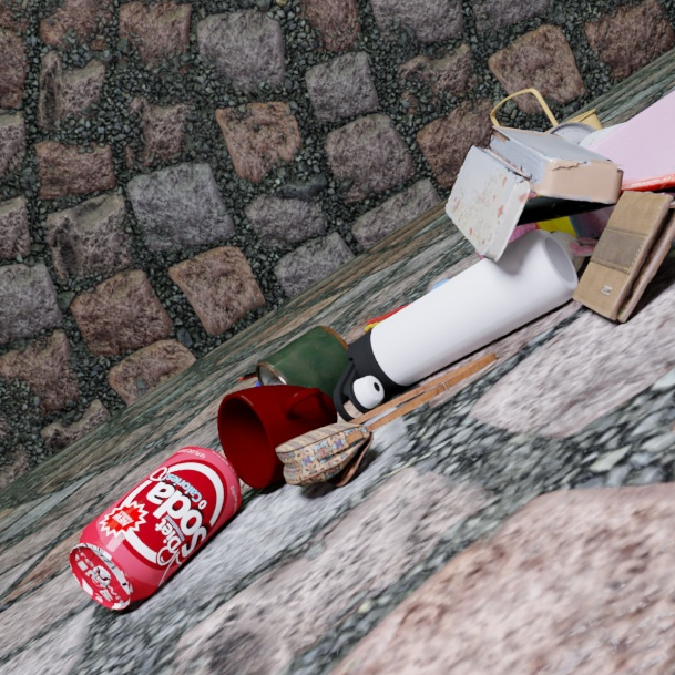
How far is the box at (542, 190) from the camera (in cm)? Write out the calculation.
Endpoints: (462, 234), (614, 163)
Physical size ~ 15.1 cm
Size in the image = sqrt((614 - 462)**2 + (234 - 163)**2) = 168 px
Focal length ~ 1020 px
Distance = focal length * physical size / size in the image = 1020 * 15.1 / 168 = 91.7 cm
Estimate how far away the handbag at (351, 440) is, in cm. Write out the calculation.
Endpoints: (277, 455), (497, 358)
Physical size ~ 19.3 cm
Size in the image = sqrt((497 - 277)**2 + (455 - 358)**2) = 240 px
Distance = focal length * physical size / size in the image = 1020 * 19.3 / 240 = 82.0 cm
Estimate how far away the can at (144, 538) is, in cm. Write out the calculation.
Endpoints: (82, 590), (231, 465)
Physical size ~ 16.1 cm
Size in the image = sqrt((231 - 82)**2 + (590 - 465)**2) = 194 px
Distance = focal length * physical size / size in the image = 1020 * 16.1 / 194 = 84.6 cm
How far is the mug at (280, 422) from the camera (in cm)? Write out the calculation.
Endpoints: (217, 421), (336, 421)
Physical size ~ 10.6 cm
Size in the image = 336 - 217 = 119 px
Distance = focal length * physical size / size in the image = 1020 * 10.6 / 119 = 90.9 cm
